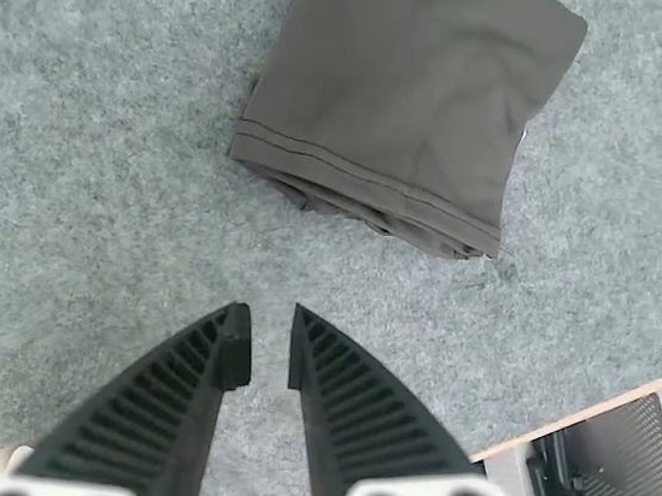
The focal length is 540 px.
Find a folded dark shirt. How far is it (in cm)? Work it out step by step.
Location: (421, 76)
Edges: (281, 29), (524, 128)
Apparent size = sqrt((524 - 281)^2 + (128 - 29)^2) = 262 px
Physical size: about 14.3 cm
Depth = focal length * physical size / apparent size = 540 * 14.3 / 262 = 29.5 cm
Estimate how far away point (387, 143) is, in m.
0.275
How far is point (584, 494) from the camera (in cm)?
97.1
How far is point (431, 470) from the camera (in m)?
0.083
